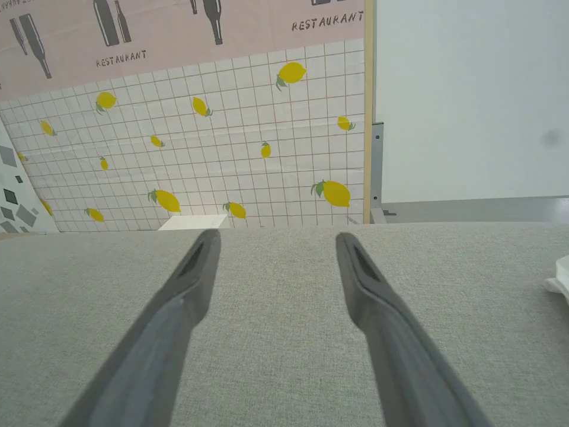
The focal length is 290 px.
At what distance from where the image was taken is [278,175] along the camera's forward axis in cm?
92.7

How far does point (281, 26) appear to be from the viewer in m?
0.738

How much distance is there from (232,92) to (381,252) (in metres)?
0.673

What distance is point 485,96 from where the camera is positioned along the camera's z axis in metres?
0.902

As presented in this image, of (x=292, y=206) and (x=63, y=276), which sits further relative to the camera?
(x=292, y=206)

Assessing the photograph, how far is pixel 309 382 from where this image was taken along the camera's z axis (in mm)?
204

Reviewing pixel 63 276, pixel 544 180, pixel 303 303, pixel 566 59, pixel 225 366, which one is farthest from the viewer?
pixel 544 180

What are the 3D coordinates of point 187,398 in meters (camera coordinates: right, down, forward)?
(-0.069, 0.132, 0.202)

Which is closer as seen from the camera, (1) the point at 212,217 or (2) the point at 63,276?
(2) the point at 63,276

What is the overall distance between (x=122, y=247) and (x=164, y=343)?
0.424 m

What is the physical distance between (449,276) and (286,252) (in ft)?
0.580

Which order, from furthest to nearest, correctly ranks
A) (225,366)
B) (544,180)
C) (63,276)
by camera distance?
(544,180)
(63,276)
(225,366)

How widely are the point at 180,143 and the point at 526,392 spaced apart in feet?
3.124

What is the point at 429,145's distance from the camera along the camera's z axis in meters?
0.993

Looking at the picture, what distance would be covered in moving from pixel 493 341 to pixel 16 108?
1410mm

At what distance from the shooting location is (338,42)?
73.4cm

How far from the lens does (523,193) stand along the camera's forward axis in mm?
1020

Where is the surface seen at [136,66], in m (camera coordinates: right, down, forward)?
(-0.441, -0.437, 0.834)

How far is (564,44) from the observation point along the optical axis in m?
0.809

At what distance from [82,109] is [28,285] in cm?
79.1

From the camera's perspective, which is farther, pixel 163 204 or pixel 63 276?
pixel 163 204

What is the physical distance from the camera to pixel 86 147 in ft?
3.248

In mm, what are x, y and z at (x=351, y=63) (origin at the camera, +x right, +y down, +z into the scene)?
(173, -383, 752)
